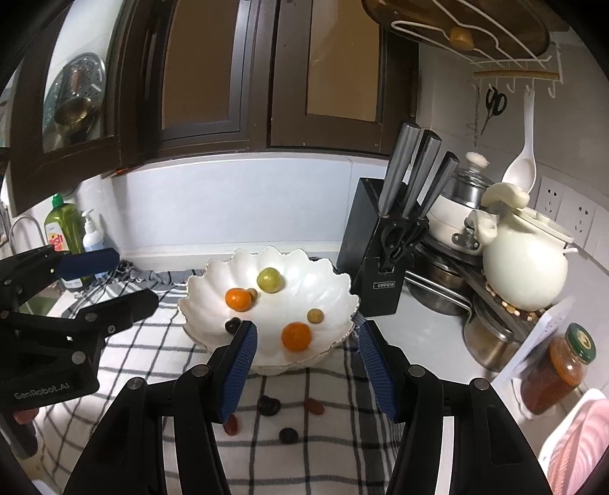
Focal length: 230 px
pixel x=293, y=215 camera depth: 50.0 centimeters
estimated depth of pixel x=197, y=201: 44.9 centimeters
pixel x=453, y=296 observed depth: 37.2 centimeters
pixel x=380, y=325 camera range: 39.8 centimeters
